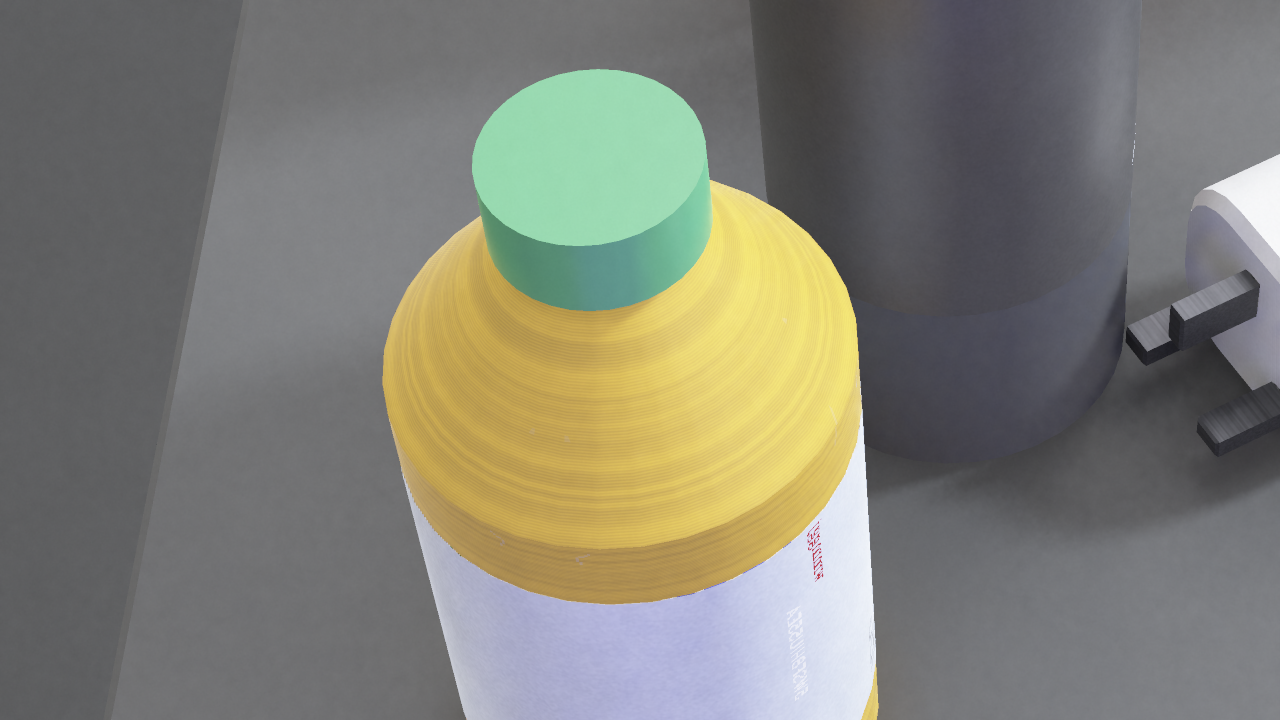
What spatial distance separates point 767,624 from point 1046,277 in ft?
0.296

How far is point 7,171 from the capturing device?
179.7cm

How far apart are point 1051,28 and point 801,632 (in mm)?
94

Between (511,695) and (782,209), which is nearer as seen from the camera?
(511,695)

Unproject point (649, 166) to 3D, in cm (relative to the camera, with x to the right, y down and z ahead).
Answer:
(0.1, -2.5, 39.5)

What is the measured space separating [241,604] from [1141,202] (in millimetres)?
175

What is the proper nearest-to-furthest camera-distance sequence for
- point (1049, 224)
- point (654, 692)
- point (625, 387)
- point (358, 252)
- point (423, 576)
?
point (625, 387) → point (654, 692) → point (1049, 224) → point (423, 576) → point (358, 252)

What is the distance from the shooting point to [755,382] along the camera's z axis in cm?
40.9

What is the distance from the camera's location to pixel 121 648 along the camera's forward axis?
1.702ft

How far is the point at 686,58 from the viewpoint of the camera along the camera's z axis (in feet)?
1.931

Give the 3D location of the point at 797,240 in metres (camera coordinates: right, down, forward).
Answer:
(0.022, -0.017, 0.430)

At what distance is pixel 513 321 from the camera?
15.95 inches

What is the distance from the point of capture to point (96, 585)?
161.2 centimetres

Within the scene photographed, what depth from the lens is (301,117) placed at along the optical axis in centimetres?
58.8

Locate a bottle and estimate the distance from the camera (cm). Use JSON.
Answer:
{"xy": [634, 429], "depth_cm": 40.4}

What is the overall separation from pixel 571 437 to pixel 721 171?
0.566 ft

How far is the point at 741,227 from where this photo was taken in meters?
0.416

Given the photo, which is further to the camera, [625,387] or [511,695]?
[511,695]
